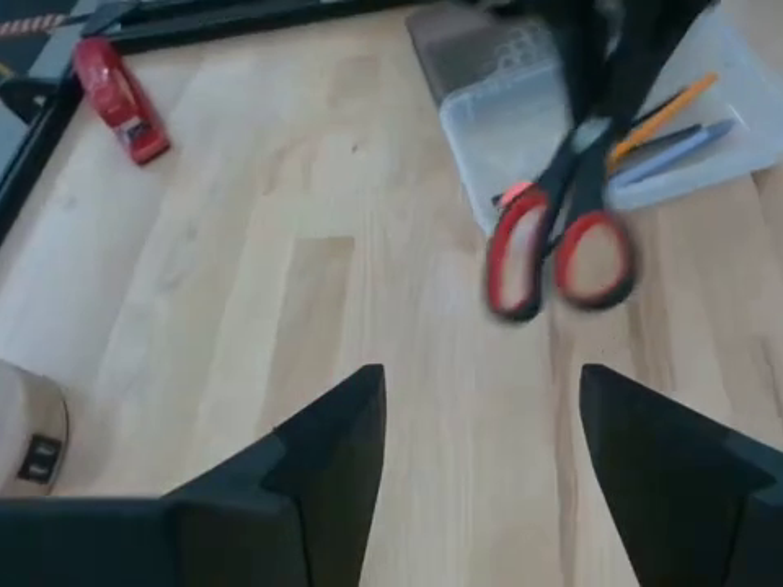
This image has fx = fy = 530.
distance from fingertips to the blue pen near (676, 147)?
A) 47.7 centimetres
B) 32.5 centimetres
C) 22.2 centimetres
B)
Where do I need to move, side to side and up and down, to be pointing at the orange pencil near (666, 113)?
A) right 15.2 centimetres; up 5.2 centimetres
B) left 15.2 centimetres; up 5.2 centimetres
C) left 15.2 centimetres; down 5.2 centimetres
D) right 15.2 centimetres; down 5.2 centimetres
A)
